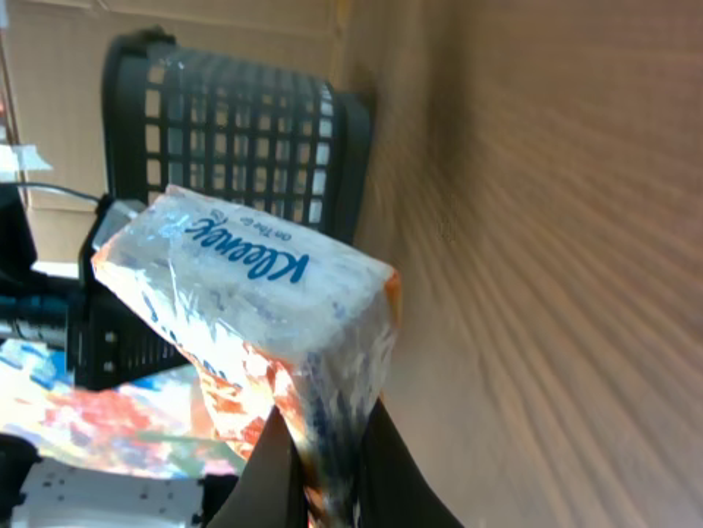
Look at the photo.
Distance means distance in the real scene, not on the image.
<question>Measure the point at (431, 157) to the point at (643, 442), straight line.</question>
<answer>23.6 cm</answer>
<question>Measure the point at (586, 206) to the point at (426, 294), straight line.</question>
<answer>15.9 cm</answer>
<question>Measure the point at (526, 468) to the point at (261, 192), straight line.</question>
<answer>41.2 cm</answer>
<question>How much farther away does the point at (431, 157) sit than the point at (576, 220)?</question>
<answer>16.0 cm</answer>
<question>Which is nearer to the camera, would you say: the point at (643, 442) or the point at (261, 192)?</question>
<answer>The point at (643, 442)</answer>
